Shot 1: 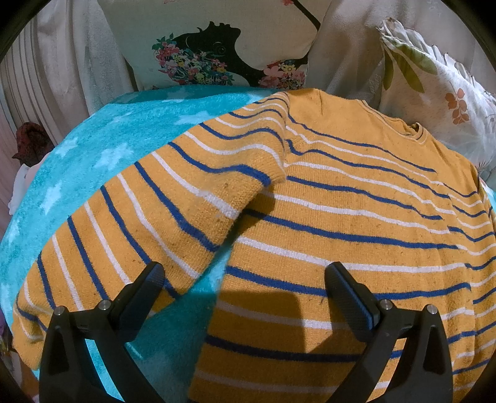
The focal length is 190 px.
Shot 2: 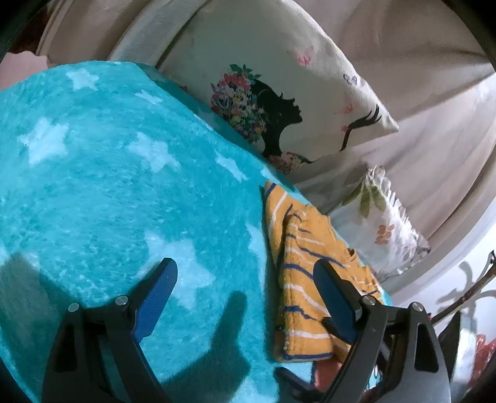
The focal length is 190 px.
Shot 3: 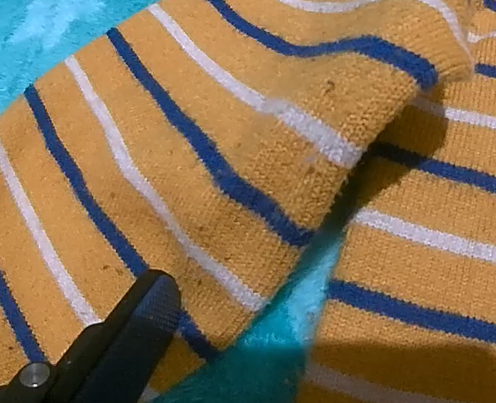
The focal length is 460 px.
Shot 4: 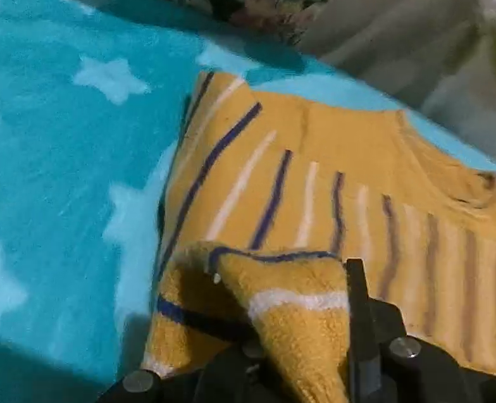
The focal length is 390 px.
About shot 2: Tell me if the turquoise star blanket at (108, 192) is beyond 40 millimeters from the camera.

Yes.

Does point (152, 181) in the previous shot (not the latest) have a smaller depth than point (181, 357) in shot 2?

No.

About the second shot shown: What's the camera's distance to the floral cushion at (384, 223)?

About 409 millimeters.

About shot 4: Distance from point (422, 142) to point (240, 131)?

About 197 millimeters.

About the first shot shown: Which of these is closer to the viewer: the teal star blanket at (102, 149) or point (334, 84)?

The teal star blanket at (102, 149).

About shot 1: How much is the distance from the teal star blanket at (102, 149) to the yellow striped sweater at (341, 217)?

About 268 millimeters.

